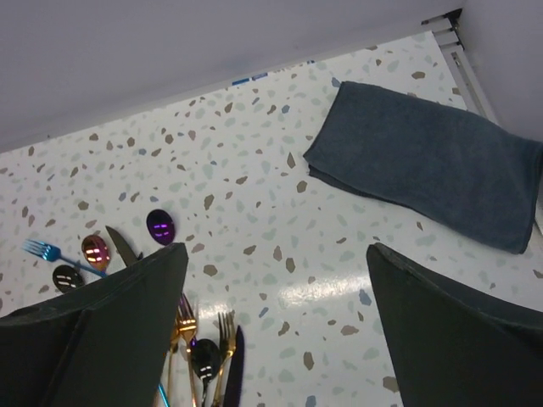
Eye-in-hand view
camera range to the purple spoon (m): 0.478
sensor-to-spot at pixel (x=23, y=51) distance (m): 0.470
